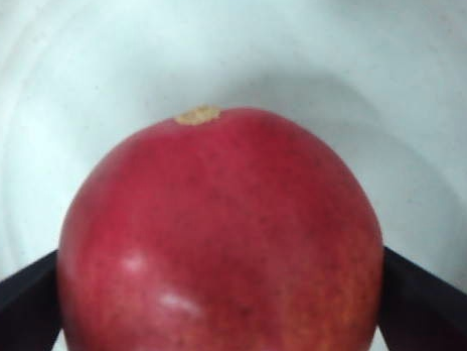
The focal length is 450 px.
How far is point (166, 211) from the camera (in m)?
0.09
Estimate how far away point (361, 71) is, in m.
0.15
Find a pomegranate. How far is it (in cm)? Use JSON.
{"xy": [222, 251], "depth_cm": 8.1}
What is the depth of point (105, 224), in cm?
8.9
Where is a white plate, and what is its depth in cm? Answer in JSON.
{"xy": [92, 39], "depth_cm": 15.9}
